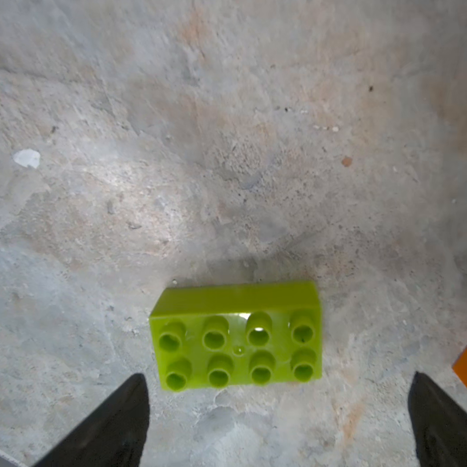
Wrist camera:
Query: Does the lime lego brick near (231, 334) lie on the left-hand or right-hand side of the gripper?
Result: left
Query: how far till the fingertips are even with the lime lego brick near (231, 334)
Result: ~1.9 cm
